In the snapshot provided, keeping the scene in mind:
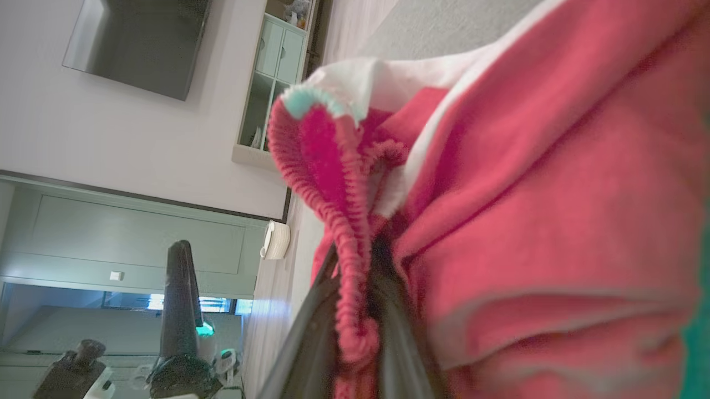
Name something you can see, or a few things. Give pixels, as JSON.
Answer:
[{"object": "garment", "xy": [554, 193]}]

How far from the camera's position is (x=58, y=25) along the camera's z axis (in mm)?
1552
